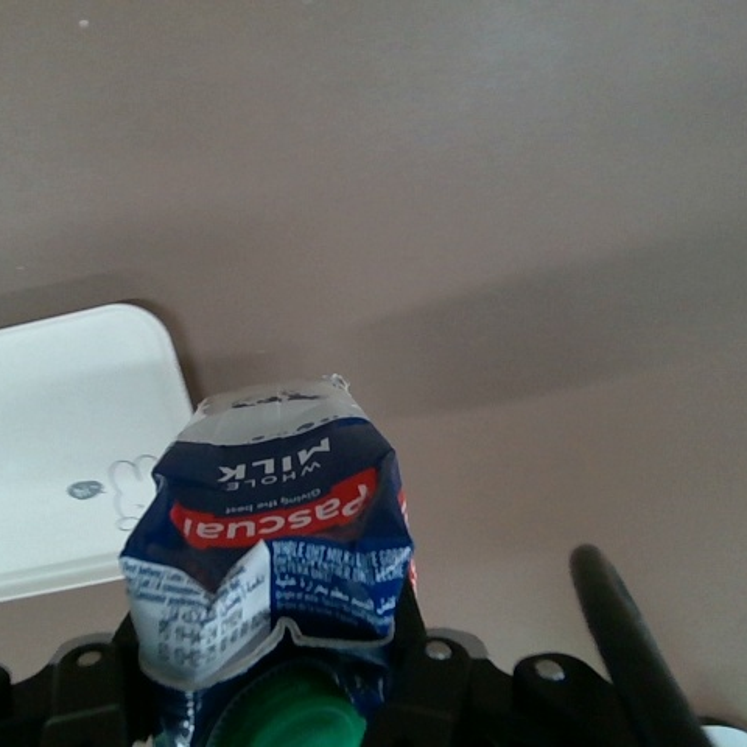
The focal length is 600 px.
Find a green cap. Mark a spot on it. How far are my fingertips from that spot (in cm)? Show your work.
Where the fingertips would meet: at (278, 595), depth ≈ 16.4 cm
Green cap: at (291, 707), depth ≈ 10.5 cm
Forward = object depth − fingertip depth = 10.5 − 16.4 = -5.9 cm
Right of the fingertips ≈ 0.6 cm
Down from the fingertips ≈ -0.2 cm
Total distance = √(forward² + right² + down²) = √((-5.9)² + 0.6² + (-0.2)²) = 5.9 cm
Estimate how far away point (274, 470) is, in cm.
13.1
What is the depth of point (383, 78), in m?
0.372
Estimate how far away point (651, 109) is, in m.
0.382
